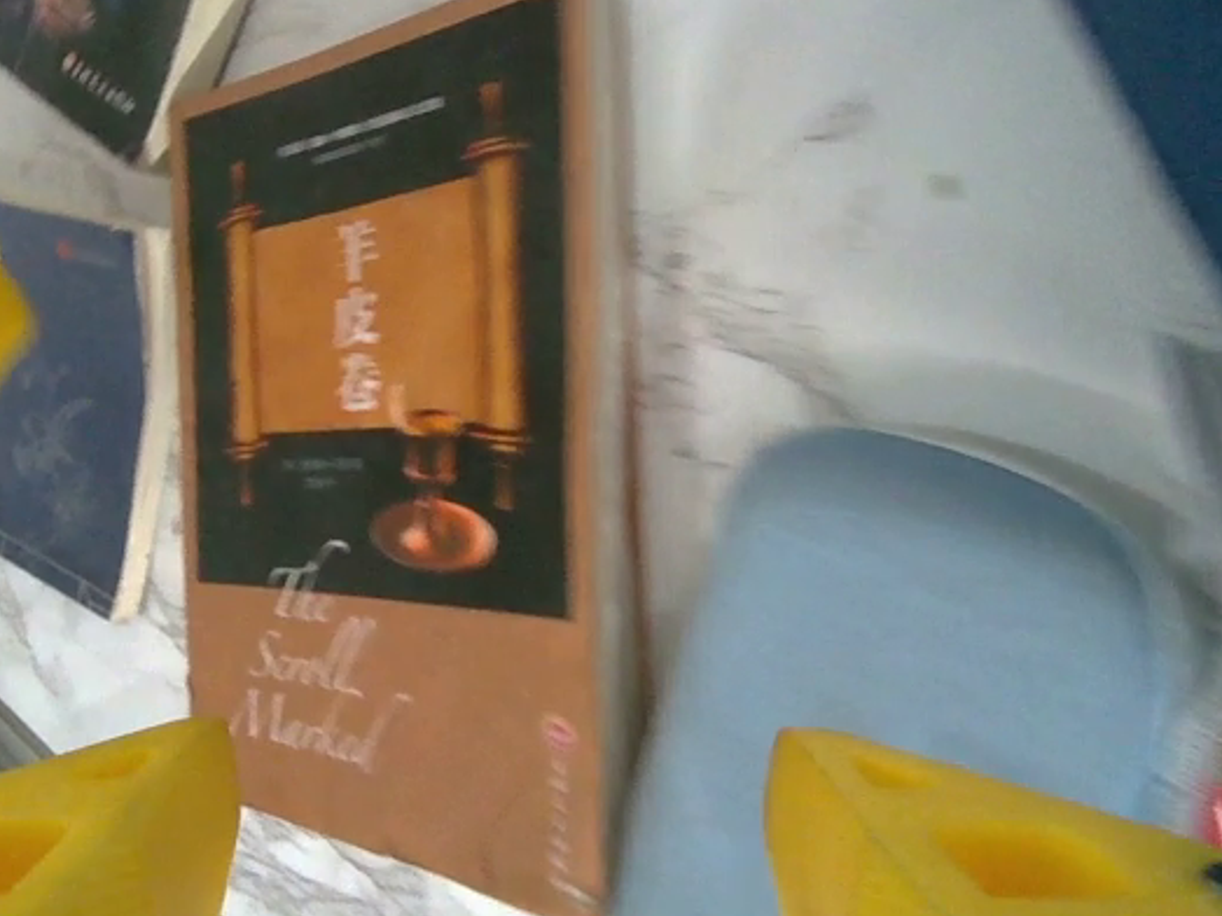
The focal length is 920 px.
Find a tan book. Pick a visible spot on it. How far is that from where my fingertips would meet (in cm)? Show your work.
Where the fingertips would meet: at (503, 771), depth ≈ 9.3 cm
Tan book: at (400, 220), depth ≈ 22.9 cm
Forward = object depth − fingertip depth = 22.9 − 9.3 = 13.6 cm
Right of the fingertips ≈ -2.5 cm
Down from the fingertips ≈ -8.5 cm
Distance = √(forward² + right² + down²) = √(13.6² + (-2.5)² + (-8.5)²) = 16.2 cm
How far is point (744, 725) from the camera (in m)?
0.169
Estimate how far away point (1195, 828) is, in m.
0.152
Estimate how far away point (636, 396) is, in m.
0.215
